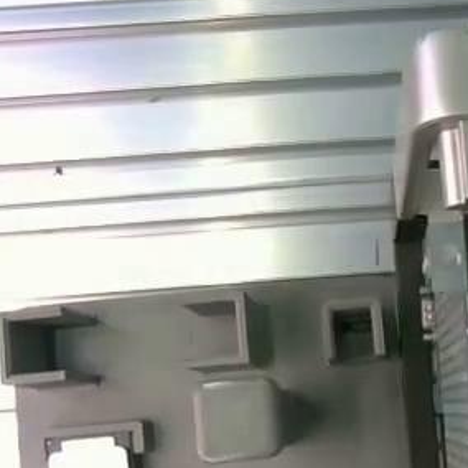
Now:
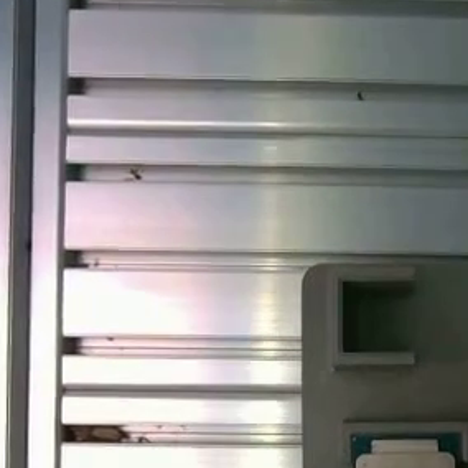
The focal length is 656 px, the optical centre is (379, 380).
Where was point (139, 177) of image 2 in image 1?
out of view
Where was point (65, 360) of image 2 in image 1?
out of view
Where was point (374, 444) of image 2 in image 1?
[63, 444]
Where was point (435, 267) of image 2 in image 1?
[114, 302]
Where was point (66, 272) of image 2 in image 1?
out of view
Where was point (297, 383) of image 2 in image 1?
[16, 402]
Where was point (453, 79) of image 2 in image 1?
[125, 153]
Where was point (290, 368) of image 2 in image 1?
[10, 390]
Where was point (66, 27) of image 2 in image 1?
out of view
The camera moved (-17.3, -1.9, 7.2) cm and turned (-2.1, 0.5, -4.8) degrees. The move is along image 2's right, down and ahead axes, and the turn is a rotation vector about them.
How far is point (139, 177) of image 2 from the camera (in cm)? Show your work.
In image 1: out of view, so can't triangulate
Estimated depth ≈ 29.6 cm
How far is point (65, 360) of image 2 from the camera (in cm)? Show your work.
In image 1: out of view, so can't triangulate
Estimated depth ≈ 29.3 cm
